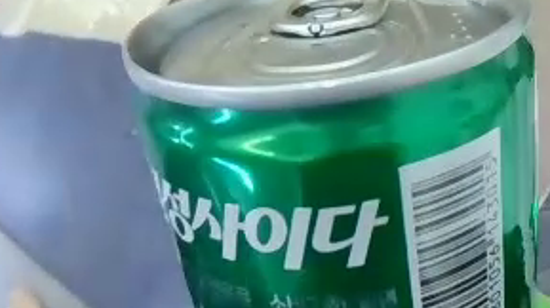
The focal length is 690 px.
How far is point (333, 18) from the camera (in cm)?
10.1
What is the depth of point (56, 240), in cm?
70.5
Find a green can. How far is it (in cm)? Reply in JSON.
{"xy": [339, 109], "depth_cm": 8.0}
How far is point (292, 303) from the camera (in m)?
0.090
